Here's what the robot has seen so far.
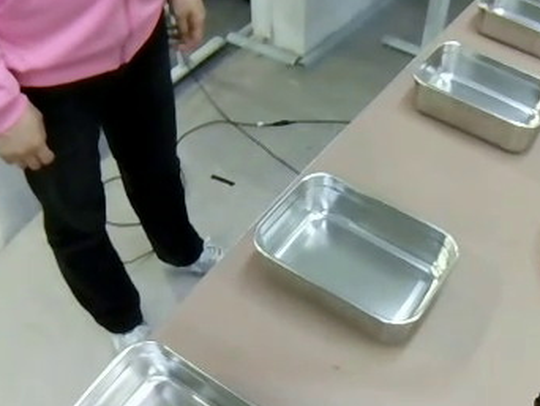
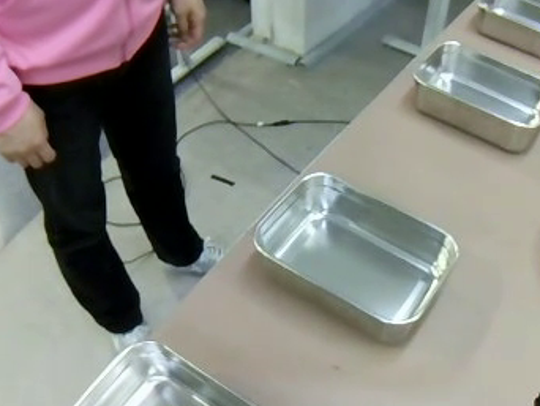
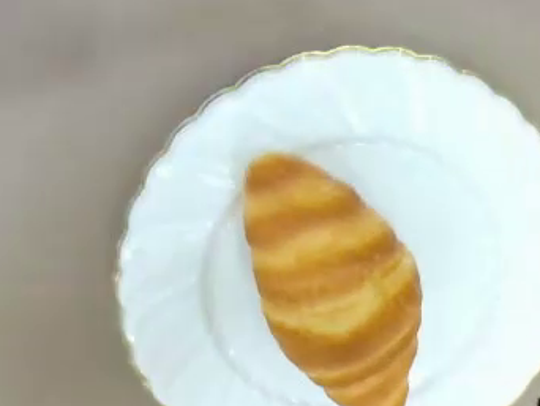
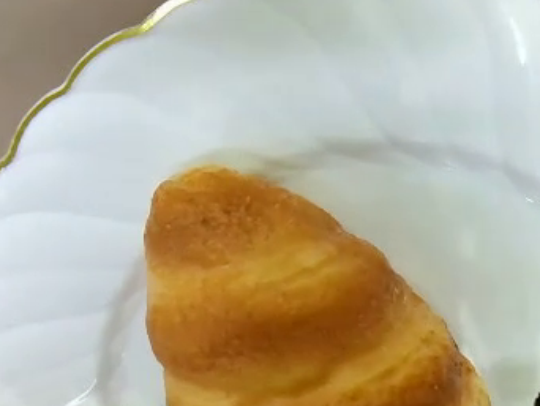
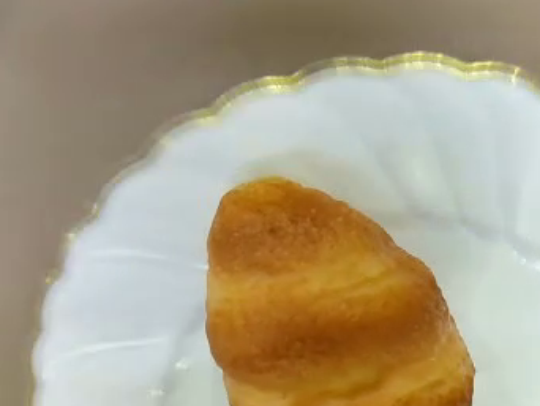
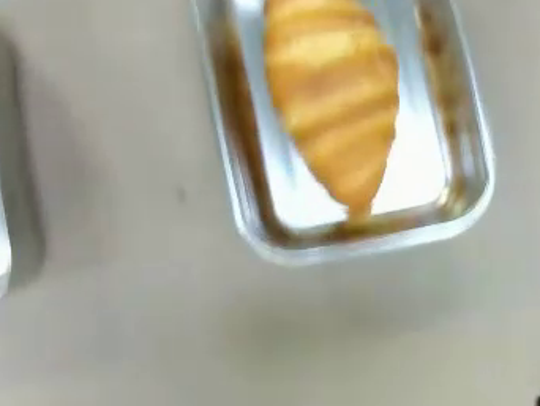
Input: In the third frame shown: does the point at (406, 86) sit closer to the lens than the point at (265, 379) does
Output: yes
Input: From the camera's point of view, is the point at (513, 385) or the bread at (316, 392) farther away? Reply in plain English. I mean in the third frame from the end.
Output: Between the bread at (316, 392) and the point at (513, 385), the greater distance from the camera belongs to the point at (513, 385).
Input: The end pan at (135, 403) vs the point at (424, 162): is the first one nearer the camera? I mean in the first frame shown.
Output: yes
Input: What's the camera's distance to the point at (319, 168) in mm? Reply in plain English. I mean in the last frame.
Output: The camera sees the point at (319, 168) at a depth of 298mm.
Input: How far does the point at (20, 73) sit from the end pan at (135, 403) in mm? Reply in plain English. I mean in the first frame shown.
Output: The 3D distance between the end pan at (135, 403) and the point at (20, 73) comes to 572mm.
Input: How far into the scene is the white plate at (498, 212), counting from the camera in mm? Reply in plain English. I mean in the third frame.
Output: The range from the camera to the white plate at (498, 212) is 256mm.
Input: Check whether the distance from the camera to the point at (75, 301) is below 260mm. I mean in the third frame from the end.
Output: yes
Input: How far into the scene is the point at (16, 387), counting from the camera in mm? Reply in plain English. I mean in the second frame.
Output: Along the camera's viewing axis, the point at (16, 387) is 1491mm out.
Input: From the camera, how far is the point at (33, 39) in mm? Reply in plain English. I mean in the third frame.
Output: Seen from the camera, the point at (33, 39) lies at a depth of 235mm.
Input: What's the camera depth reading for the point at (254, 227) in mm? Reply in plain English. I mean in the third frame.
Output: The camera is separated from the point at (254, 227) by 233mm.
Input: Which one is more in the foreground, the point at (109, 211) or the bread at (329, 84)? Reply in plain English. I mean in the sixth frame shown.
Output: Between the bread at (329, 84) and the point at (109, 211), the nearer to the camera turns out to be the bread at (329, 84).
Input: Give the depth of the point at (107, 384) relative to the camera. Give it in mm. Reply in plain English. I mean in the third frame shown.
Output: The point at (107, 384) has a depth from the camera of 281mm.
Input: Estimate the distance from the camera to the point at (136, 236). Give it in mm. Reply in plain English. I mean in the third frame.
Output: The point at (136, 236) sits 246mm from the camera.
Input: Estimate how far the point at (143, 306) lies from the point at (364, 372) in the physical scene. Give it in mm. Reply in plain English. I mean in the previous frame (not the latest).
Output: Going straight from the point at (364, 372) to the point at (143, 306) covers 74mm.
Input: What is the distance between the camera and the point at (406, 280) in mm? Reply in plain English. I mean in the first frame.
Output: The distance from the camera to the point at (406, 280) is 584mm.
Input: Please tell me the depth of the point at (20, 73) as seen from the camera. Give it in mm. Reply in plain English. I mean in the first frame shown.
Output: The camera sees the point at (20, 73) at a depth of 825mm.
